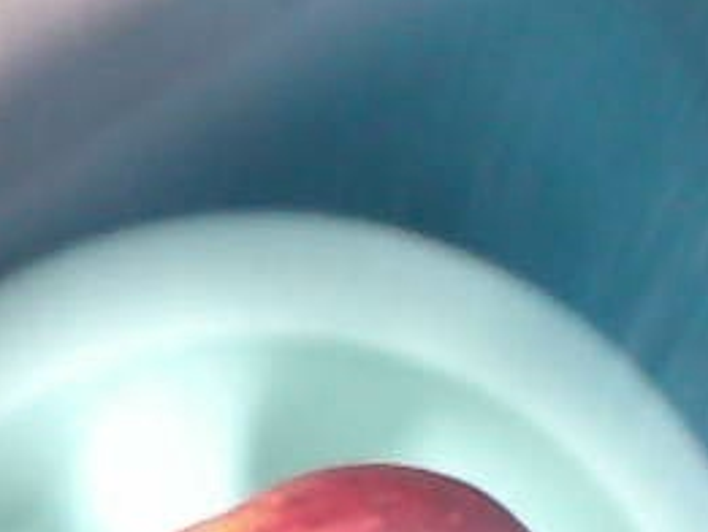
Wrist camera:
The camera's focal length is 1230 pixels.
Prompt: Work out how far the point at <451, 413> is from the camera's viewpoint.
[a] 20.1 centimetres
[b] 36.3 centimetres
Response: a

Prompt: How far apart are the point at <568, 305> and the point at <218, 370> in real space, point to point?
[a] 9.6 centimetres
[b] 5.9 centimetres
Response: b

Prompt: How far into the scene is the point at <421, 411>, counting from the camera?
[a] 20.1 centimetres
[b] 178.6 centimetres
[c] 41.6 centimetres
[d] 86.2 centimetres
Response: a

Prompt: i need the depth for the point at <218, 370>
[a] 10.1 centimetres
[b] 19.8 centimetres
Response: b

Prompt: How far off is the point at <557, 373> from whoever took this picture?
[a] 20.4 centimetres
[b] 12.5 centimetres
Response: a

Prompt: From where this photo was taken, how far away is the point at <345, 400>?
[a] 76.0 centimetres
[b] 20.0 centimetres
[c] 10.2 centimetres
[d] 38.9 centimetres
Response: b

